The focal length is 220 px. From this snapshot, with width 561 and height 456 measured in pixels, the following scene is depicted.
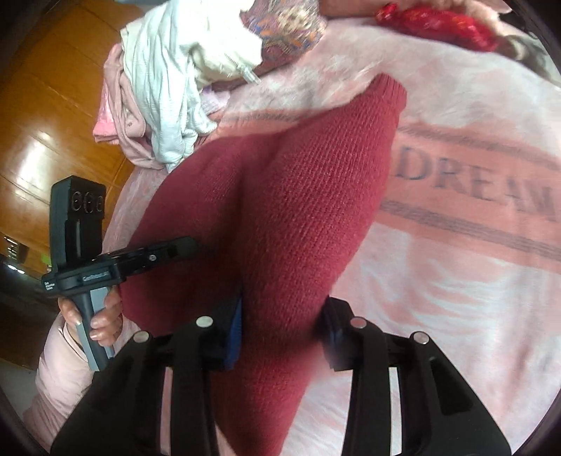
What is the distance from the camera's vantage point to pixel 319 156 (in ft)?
0.38

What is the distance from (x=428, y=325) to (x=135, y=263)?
0.24 metres

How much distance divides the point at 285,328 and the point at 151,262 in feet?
0.42

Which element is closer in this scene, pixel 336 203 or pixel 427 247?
pixel 336 203

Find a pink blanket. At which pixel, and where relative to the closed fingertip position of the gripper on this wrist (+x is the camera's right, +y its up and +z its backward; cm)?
(455, 280), offset (14.1, -0.4, -0.1)

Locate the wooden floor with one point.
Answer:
(42, 122)

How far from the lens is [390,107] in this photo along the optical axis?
129 mm

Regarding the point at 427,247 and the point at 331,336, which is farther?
the point at 427,247

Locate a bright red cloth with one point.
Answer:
(438, 17)

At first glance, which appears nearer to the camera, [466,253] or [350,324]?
[350,324]

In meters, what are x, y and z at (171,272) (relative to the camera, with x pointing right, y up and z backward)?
(-0.097, -0.037, -0.170)

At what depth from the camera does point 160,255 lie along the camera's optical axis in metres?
0.16

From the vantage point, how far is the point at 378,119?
0.12m

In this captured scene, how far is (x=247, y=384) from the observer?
0.09m

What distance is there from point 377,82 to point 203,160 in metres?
0.20

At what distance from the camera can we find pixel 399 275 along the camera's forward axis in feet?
0.52

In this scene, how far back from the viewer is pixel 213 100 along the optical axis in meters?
0.41

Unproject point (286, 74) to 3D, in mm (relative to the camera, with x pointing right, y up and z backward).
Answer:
(11, 323, -362)

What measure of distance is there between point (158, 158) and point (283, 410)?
492 mm

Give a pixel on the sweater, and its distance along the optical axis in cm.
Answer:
(298, 210), 10.6 cm

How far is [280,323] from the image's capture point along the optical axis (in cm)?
9.3
